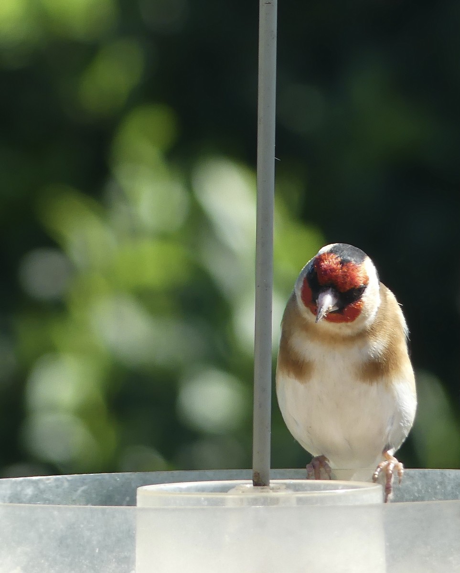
How far back from the lens is the bird @ <345, 366>? Approximately 21.3 inches.
Tell me if the bird @ <345, 366> would slide into a 1.4 inches opening without touching the sides. Answer yes or no. No.
